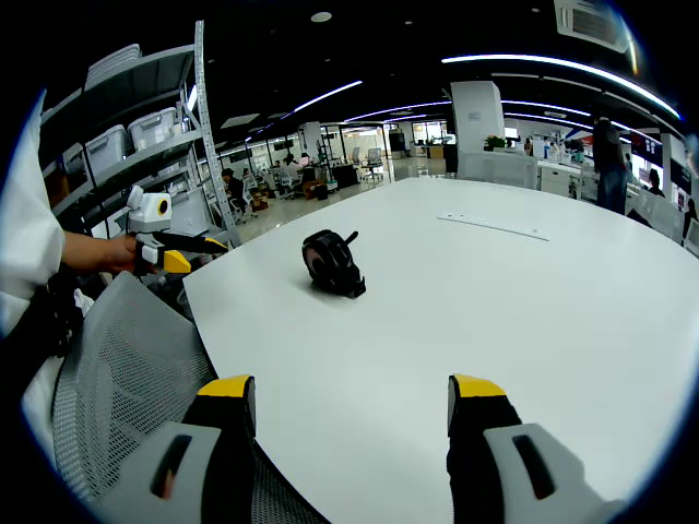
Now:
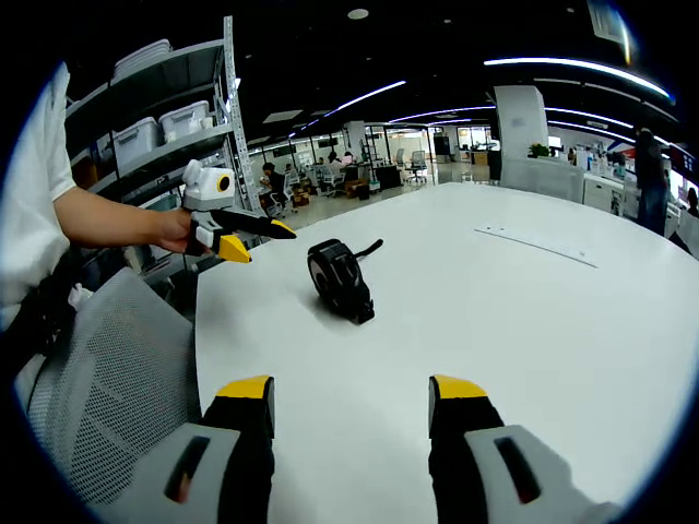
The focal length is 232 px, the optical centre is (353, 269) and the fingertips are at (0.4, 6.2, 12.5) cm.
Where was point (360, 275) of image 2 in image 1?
[351, 258]
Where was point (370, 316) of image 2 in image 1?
[362, 290]
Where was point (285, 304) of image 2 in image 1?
[282, 289]
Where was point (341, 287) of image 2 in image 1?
[337, 269]
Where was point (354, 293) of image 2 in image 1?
[347, 273]
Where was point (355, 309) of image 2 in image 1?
[350, 285]
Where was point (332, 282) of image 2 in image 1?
[330, 264]
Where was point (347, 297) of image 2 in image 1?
[342, 277]
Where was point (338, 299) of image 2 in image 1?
[334, 279]
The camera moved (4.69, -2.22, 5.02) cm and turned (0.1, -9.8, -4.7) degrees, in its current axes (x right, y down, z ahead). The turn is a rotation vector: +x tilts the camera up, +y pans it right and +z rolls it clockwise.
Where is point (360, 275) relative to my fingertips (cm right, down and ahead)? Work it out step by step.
In image 1: (351, 258)
Lens distortion: small
With the camera's turn undone = (351, 258) rotated by (-0.1, 9.8, 4.7) degrees = (392, 260)
Disparity in x = 392 - 360 = 32 px
Pixels from centre = 392 - 353 = 39 px
Depth = (focal length * move right - pixels from centre * move ahead) / disparity = (232 * 4.69 - 39 * 5.02) / 32 = (1088.08 - 195.78) / 32 = 892.3 / 32 = 27.9 cm
Right of the camera = (x - centre x) * depth / focal length = (360 - 353) * 27.9 / 232 = 0.8 cm
Down from the camera = (y - centre y) * depth / focal length = (275 - 269) * 27.9 / 232 = 0.7 cm
Offset = (right, down, depth) - fingertips = (0.8, 0.7, 27.9) - (0.4, 6.2, 12.5) = (0.4, -5.5, 15.4) cm
Between the fingers? no
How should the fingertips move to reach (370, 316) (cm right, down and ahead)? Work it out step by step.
In image 1: (362, 290)
Lens distortion: small
With the camera's turn undone = (362, 290) rotated by (-0.1, 9.8, 4.7) degrees = (401, 293)
Disparity in x = 401 - 370 = 31 px
Pixels from centre = 401 - 353 = 48 px
Depth = (focal length * move right - pixels from centre * move ahead) / disparity = (232 * 4.69 - 48 * 5.02) / 31 = (1088.08 - 240.96) / 31 = 847.12 / 31 = 27.3 cm
Right of the camera = (x - centre x) * depth / focal length = (370 - 353) * 27.3 / 232 = 2.0 cm
Down from the camera = (y - centre y) * depth / focal length = (316 - 269) * 27.3 / 232 = 5.5 cm
Offset = (right, down, depth) - fingertips = (2.0, 5.5, 27.3) - (0.4, 6.2, 12.5) = (1.6, -0.7, 14.8) cm
Between the fingers? no
